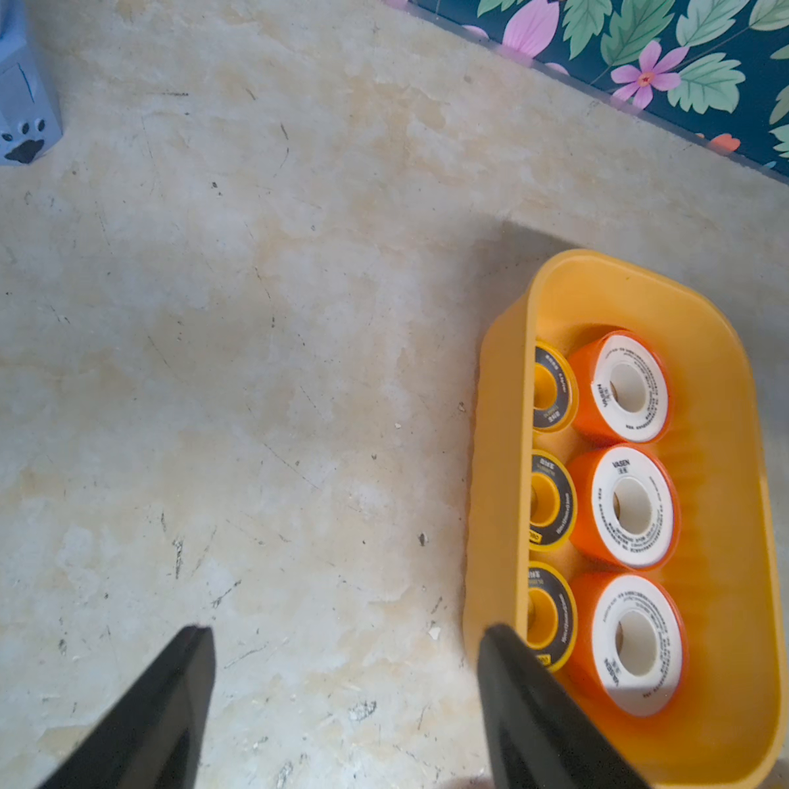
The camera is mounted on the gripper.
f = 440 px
Only counting the approach direction, the white-and-orange spool at [630, 511] is forward of the fingertip plane by 156mm.
Relative to the end effector, the white-and-orange spool at [630, 511] falls on the right.
The vertical component of the yellow box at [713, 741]'s offset from the gripper axis, in the wrist image, is 157mm down.
The side of the gripper that the yellow box is on is the right.
